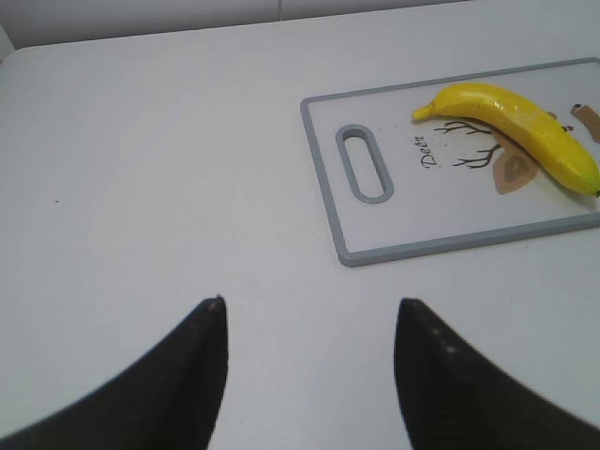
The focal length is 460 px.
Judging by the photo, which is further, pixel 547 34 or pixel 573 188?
pixel 547 34

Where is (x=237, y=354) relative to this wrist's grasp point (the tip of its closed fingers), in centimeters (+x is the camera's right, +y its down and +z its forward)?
(-5.1, 7.6, 22.9)

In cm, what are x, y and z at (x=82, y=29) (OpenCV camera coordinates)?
(-31.4, -25.9, 66.0)

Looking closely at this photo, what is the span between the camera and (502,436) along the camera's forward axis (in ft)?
0.207

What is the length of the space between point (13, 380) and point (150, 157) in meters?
0.239

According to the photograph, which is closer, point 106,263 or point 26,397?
point 26,397

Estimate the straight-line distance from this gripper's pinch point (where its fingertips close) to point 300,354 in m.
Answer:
0.239

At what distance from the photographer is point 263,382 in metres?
0.335

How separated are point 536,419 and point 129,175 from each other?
1.512ft

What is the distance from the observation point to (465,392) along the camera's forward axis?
7.6cm

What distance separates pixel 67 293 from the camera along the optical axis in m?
0.389

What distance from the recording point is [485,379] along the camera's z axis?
0.263ft

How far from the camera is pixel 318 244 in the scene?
40.8 cm

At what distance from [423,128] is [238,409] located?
0.327m

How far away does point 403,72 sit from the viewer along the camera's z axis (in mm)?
557

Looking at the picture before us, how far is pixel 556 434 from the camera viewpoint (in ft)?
0.209

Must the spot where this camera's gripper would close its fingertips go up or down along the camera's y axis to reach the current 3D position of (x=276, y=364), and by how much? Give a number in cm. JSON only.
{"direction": "down", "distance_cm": 8.1}

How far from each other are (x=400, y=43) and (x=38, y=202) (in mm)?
460

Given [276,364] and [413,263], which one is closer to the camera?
[276,364]

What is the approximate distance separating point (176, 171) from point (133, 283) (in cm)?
13.1

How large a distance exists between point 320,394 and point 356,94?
1.104 feet

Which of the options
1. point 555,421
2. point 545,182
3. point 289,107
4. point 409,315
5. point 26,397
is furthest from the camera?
point 289,107

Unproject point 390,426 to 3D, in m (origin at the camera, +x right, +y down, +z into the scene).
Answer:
(0.059, 0.145, 0.313)

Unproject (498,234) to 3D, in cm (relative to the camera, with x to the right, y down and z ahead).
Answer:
(16.8, 2.0, 39.8)

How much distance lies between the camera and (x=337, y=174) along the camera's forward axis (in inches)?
17.85

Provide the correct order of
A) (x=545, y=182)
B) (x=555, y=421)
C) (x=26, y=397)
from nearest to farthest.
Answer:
1. (x=555, y=421)
2. (x=26, y=397)
3. (x=545, y=182)

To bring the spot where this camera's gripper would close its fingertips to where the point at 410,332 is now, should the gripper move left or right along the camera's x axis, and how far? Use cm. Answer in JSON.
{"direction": "right", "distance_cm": 2.2}
